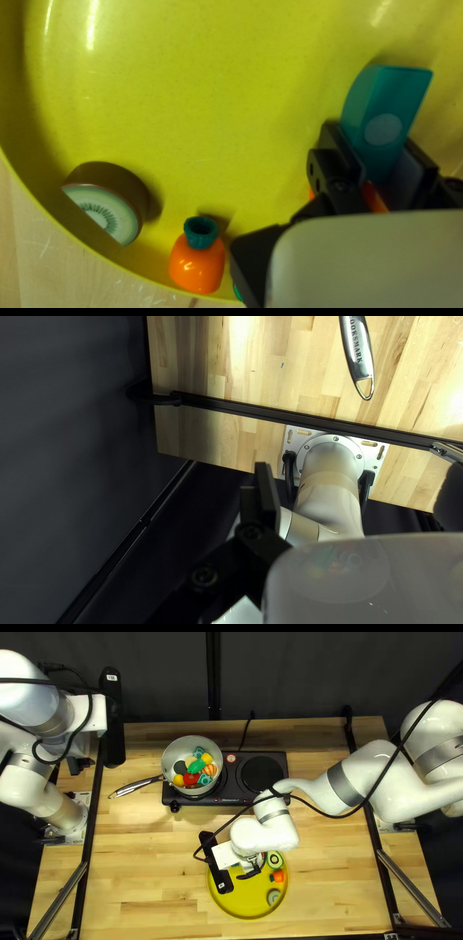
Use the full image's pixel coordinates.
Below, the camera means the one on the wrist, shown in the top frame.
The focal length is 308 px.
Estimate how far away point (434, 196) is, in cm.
11.5
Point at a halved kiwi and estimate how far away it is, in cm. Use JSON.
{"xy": [105, 205], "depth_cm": 16.4}
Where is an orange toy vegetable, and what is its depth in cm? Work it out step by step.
Position in the image: (197, 263)
Endpoints: (192, 291), (203, 217)
Size in the image = √((203 - 192)² + (291 - 217)²) = 75 px
Actual size ≈ 4.3 cm
Distance = focal length × actual size / size in the image = 308 × 4.3 / 75 = 17.7 cm
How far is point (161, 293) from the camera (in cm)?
24.7
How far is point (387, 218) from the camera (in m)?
0.077
